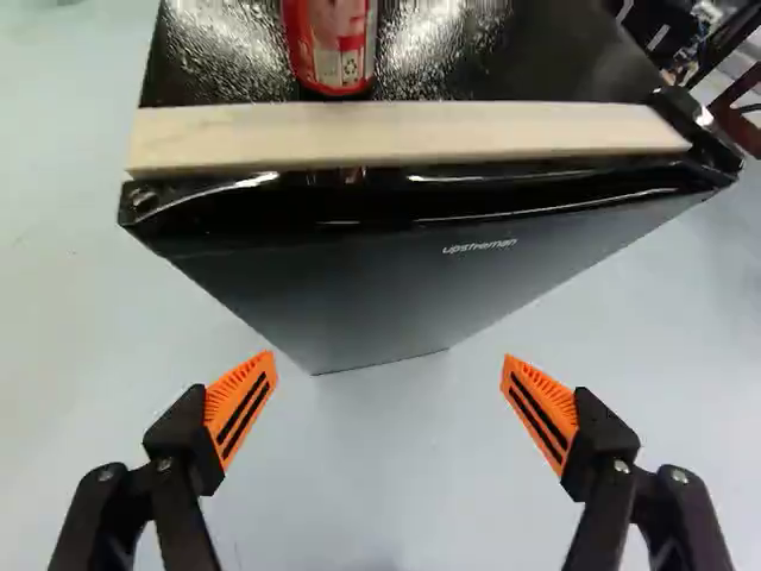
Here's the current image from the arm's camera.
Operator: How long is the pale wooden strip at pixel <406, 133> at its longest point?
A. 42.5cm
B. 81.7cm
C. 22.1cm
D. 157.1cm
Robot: A
